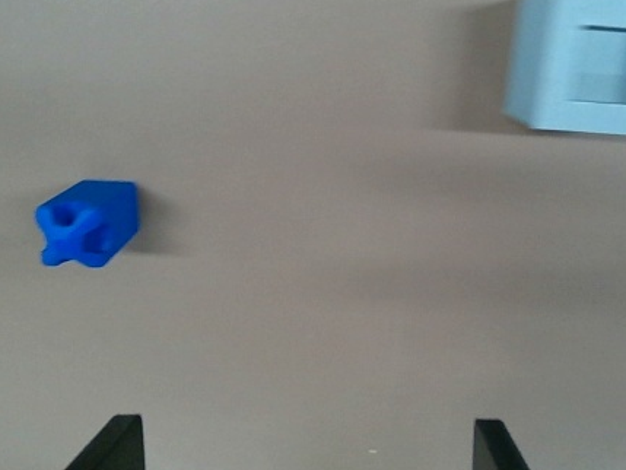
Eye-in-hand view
The gripper, to aim squarely at the light gray cube located at 599,64, must move in the image up.
The lateral shift required before the jaws line up with the light gray cube located at 599,64 is 177 mm right.
Counting only the direction the gripper points, the light gray cube located at 599,64 is ahead of the jaw tips by 249 mm.
